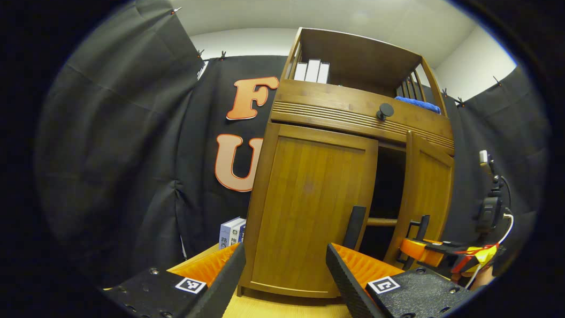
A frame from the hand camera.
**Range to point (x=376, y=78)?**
It's 69.5 cm away.

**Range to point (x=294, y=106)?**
It's 39.3 cm away.

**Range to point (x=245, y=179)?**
It's 82.1 cm away.

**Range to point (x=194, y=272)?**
It's 8.2 cm away.

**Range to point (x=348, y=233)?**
It's 31.1 cm away.

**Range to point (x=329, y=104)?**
It's 38.3 cm away.

